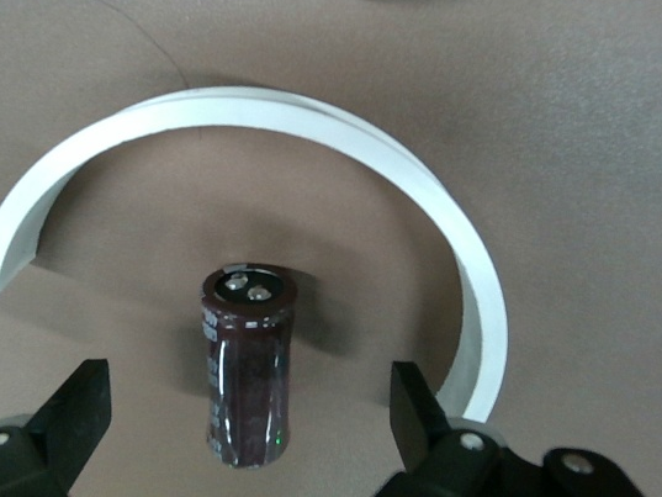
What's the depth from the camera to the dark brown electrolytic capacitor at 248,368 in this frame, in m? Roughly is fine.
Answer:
0.14
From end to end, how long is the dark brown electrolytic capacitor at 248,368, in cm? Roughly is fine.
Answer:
7
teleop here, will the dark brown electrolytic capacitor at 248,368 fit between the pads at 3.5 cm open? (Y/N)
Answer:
Y
